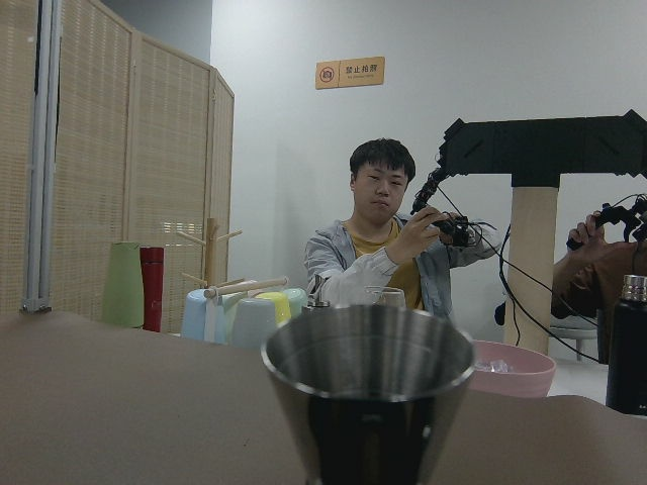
Which one is closer up, the spot at (164, 161) or the spot at (466, 374)?

From the camera's viewpoint, the closer of the spot at (164, 161) and the spot at (466, 374) is the spot at (466, 374).

The spot at (113, 175) or the spot at (440, 27): which one is farther away from the camera?

Of the spot at (113, 175) and the spot at (440, 27), the one sitting further away is the spot at (440, 27).

Say the depth of the spot at (156, 128). Answer in centimeters.

The spot at (156, 128) appears at a camera distance of 175cm.

Is the spot at (543, 33) out past 95cm from the camera? (yes/no)

yes

Depth of the spot at (85, 182) from the viewer, in centimeters?

Seen from the camera, the spot at (85, 182) lies at a depth of 144cm.

